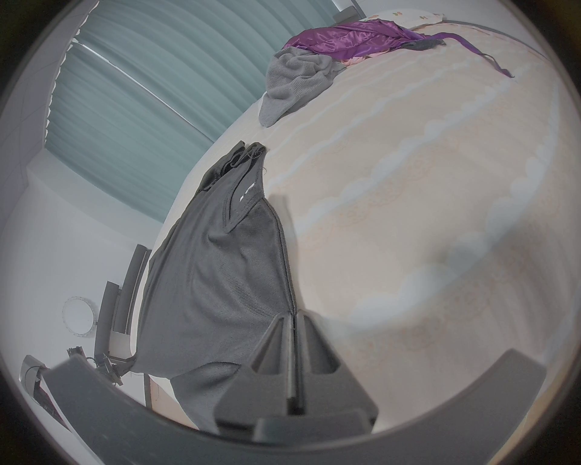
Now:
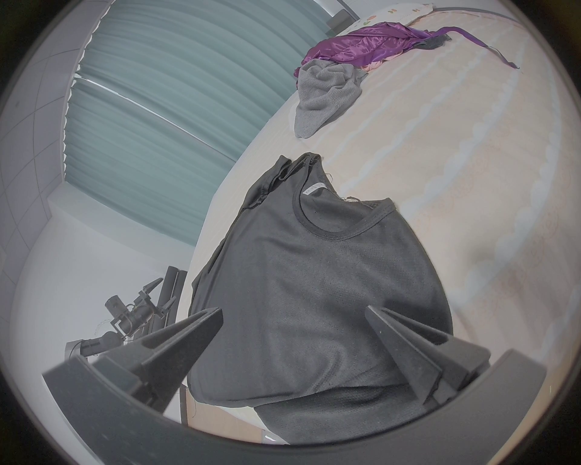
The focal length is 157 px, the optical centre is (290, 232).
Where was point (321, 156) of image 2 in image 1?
[267, 148]
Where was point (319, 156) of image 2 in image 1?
[264, 148]
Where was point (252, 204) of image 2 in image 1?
[206, 187]
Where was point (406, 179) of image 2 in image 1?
[327, 178]
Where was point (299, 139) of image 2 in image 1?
[262, 127]
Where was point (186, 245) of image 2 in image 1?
[157, 222]
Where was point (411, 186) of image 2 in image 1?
[328, 187]
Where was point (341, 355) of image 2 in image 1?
[228, 351]
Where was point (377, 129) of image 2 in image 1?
[324, 122]
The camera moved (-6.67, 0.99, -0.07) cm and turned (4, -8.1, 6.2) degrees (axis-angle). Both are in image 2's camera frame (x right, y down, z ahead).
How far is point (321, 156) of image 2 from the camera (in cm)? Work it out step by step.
Same point in image 1: (267, 148)
Lens distortion: too large to triangulate
Estimated depth ~ 24.6 cm
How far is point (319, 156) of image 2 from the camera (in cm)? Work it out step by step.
Same point in image 1: (264, 148)
Lens distortion: too large to triangulate
Estimated depth ~ 24.2 cm
